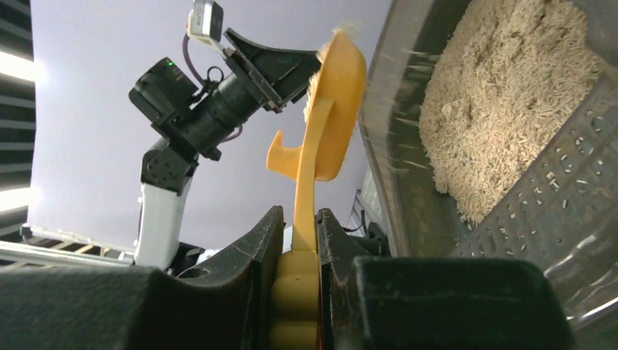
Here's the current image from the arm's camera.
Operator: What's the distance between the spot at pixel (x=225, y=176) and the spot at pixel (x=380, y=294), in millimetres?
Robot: around 809 millimetres
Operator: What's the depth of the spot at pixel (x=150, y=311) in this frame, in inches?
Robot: around 1.5 inches
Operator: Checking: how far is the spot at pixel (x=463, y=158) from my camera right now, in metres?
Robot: around 0.350 metres
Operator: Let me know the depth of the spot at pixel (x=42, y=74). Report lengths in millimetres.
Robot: around 763 millimetres
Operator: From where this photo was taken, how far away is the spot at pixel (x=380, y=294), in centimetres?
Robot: around 3.5 centimetres
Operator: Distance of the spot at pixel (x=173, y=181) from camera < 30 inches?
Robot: yes
